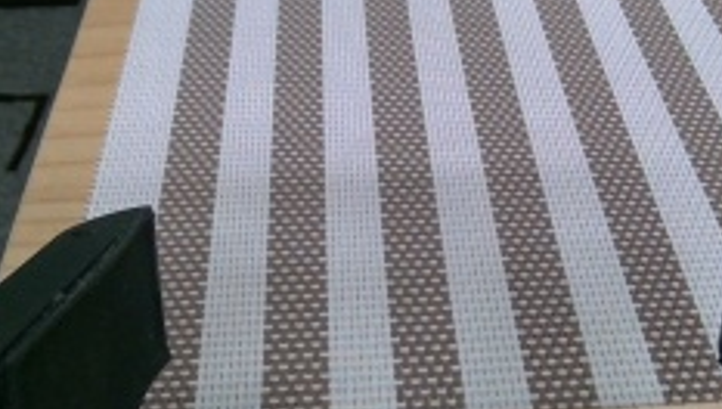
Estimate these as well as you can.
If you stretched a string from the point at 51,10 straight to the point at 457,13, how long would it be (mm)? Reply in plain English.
Straight line: 1262 mm.
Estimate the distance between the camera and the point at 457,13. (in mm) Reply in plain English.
That's 174 mm.
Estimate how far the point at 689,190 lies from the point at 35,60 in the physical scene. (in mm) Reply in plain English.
Looks like 1226 mm.
